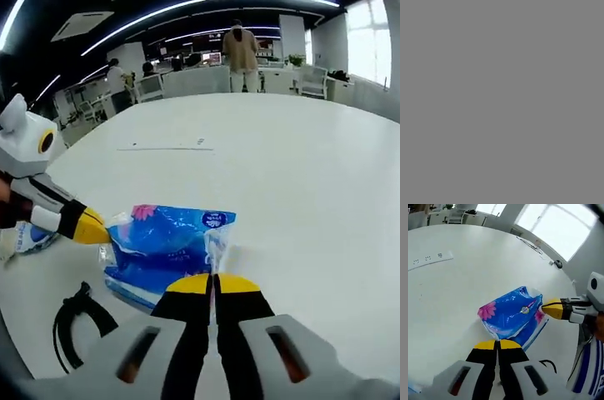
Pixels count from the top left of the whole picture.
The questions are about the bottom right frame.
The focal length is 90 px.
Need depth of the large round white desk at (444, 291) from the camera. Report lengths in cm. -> That's 15.3 cm.
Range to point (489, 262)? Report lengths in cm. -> Depth: 28.8 cm.
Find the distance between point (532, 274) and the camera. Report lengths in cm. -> Somewhere near 40.9 cm.
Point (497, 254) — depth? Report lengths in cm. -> It's 35.8 cm away.
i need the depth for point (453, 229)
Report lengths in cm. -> It's roughly 36.4 cm from the lens.
